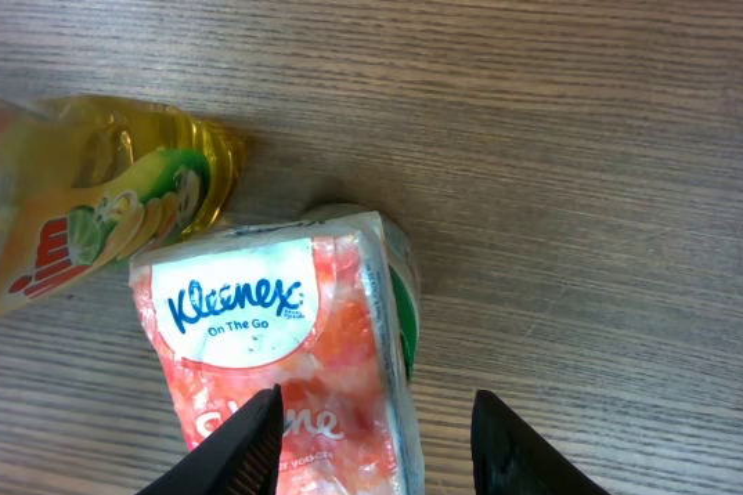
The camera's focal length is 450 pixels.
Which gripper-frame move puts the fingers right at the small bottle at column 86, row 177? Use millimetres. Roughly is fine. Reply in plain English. Should be 75 millimetres left, 40 millimetres up and 41 millimetres forward.
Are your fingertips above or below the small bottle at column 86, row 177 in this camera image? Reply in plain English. In the camera image, the fingertips are below the small bottle at column 86, row 177.
